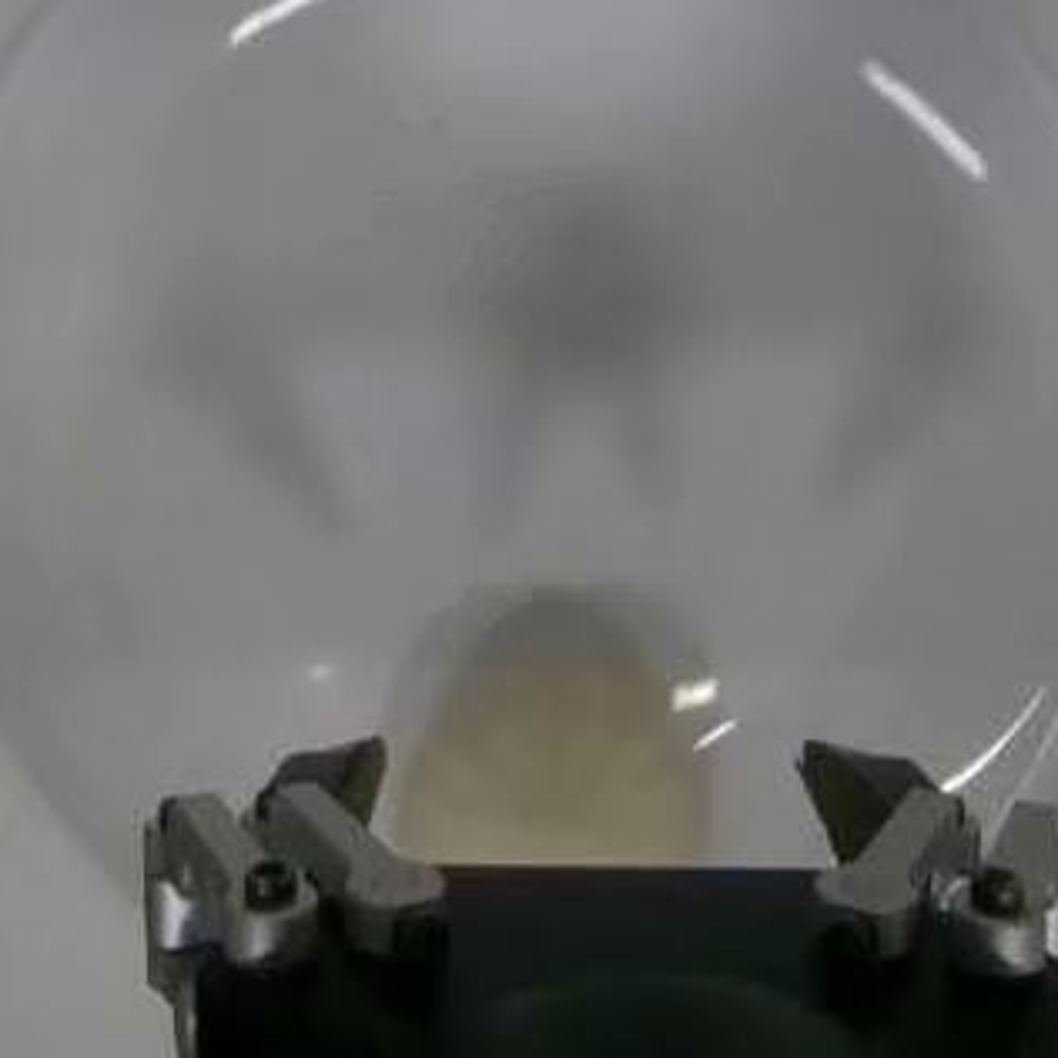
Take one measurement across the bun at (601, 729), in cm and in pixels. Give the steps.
Actual span ≈ 7.6 cm
Edge pixels: (426, 729), (698, 729)
Span in the image = 698 − 426 = 272 px
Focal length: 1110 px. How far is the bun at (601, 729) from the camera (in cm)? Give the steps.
Distance from the camera = focal length × actual span ÷ span in the image = 1110 × 7.6 ÷ 272 = 31.0 cm
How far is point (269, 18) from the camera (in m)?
0.287
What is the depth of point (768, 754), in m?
0.315
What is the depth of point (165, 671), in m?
0.299
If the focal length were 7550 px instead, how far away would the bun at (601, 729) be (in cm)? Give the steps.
Distance from the camera = focal length × actual span ÷ span in the image = 7550 × 7.6 ÷ 272 = 211.0 cm
